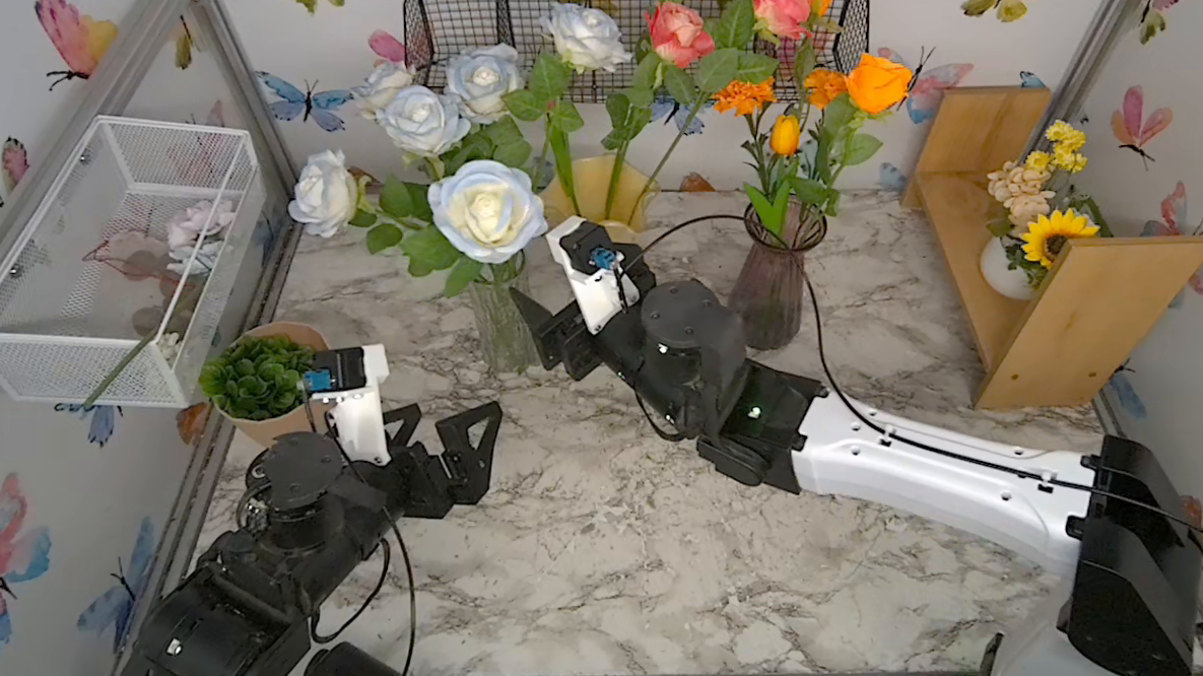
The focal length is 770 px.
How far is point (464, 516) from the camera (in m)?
0.899
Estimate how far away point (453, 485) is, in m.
0.595
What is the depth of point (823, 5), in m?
0.878
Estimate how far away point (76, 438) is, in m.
0.812
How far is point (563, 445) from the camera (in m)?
0.959
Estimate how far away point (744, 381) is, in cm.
59.5
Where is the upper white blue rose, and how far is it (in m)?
(327, 198), 0.718 m
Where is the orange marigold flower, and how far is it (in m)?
(742, 98), 0.848 m
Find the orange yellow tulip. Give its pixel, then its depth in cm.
(788, 135), 86.1 cm
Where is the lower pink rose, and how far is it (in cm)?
(781, 0), 78.1 cm
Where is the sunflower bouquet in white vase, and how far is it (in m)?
(1033, 199), 0.887 m
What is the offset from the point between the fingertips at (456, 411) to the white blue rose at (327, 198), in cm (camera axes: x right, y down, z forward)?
-12.9, -19.2, 4.0
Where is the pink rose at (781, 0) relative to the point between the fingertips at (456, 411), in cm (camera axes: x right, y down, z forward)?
30.9, -39.9, 10.3
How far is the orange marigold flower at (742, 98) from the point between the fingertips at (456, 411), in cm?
45.3
